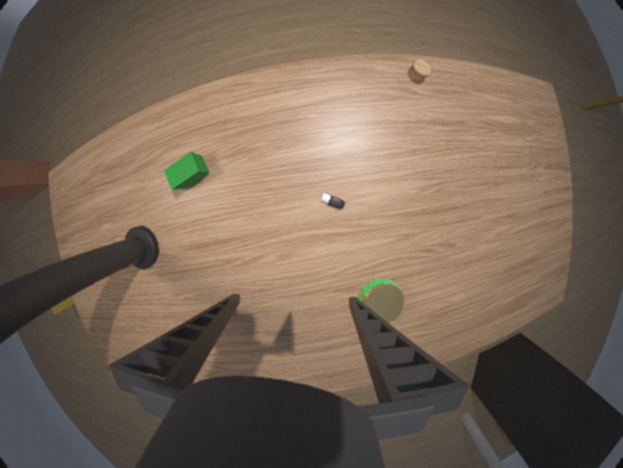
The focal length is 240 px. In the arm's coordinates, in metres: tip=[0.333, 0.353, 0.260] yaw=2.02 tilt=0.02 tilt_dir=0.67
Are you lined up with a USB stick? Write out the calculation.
USB stick: at (334, 201)
Going straight down, the gripper lands at: (303, 234)
Gap right in the picture ~ 0.051 m
Gap up in the picture ~ 0.059 m
Picture right, in the arm's axes = (cos(yaw), sin(yaw)) = (cos(2.02), sin(2.02)) = (-0.434, 0.901)
Picture up, in the arm's axes = (-sin(yaw), cos(yaw)) = (-0.901, -0.434)
Move = gap right * picture right + gap up * picture up = 0.051 * (-0.434, 0.901) + 0.059 * (-0.901, -0.434) = (-0.075, 0.020) m
Target = tip + move = (0.333, 0.353) + (-0.075, 0.020) = (0.258, 0.373) m
Length of the move = sqrt((-0.075)**2 + 0.020**2) = 0.078 m
Lined up (within 0.02 m)? 0.078 >= 0.02, so no
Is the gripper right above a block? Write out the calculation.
Block: at (186, 171)
Going straight down, the gripper lands at: (303, 234)
Gap right in the picture ~ -0.196 m
Gap up in the picture ~ 0.110 m
Picture right, in the arm's axes = (cos(yaw), sin(yaw)) = (cos(2.02), sin(2.02)) = (-0.434, 0.901)
Picture up, in the arm's axes = (-sin(yaw), cos(yaw)) = (-0.901, -0.434)
Move = gap right * picture right + gap up * picture up = -0.196 * (-0.434, 0.901) + 0.110 * (-0.901, -0.434) = (-0.014, -0.224) m
Target = tip + move = (0.333, 0.353) + (-0.014, -0.224) = (0.319, 0.129) m
Length of the move = sqrt((-0.014)**2 + (-0.224)**2) = 0.224 m
Lined up (within 0.02 m)? 0.224 >= 0.02, so no
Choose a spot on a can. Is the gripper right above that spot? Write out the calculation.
Can: at (383, 299)
Going straight down, the gripper lands at: (303, 234)
Gap right in the picture ~ 0.145 m
Gap up in the picture ~ -0.107 m
Picture right, in the arm's axes = (cos(yaw), sin(yaw)) = (cos(2.02), sin(2.02)) = (-0.434, 0.901)
Picture up, in the arm's axes = (-sin(yaw), cos(yaw)) = (-0.901, -0.434)
Move = gap right * picture right + gap up * picture up = 0.145 * (-0.434, 0.901) + (-0.107) * (-0.901, -0.434) = (0.033, 0.177) m
Target = tip + move = (0.333, 0.353) + (0.033, 0.177) = (0.366, 0.530) m
Length of the move = sqrt(0.033**2 + 0.177**2) = 0.180 m
Lined up (within 0.02 m)? 0.180 >= 0.02, so no
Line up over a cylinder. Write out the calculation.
Cylinder: at (419, 71)
Going straight down, the gripper lands at: (303, 234)
Gap right in the picture ~ 0.204 m
Gap up in the picture ~ 0.313 m
Picture right, in the arm's axes = (cos(yaw), sin(yaw)) = (cos(2.02), sin(2.02)) = (-0.434, 0.901)
Picture up, in the arm's axes = (-sin(yaw), cos(yaw)) = (-0.901, -0.434)
Move = gap right * picture right + gap up * picture up = 0.204 * (-0.434, 0.901) + 0.313 * (-0.901, -0.434) = (-0.371, 0.048) m
Target = tip + move = (0.333, 0.353) + (-0.371, 0.048) = (-0.038, 0.401) m
Length of the move = sqrt((-0.371)**2 + 0.048**2) = 0.374 m
Lined up before the move (within 0.02 m)? 0.374 >= 0.02, so no
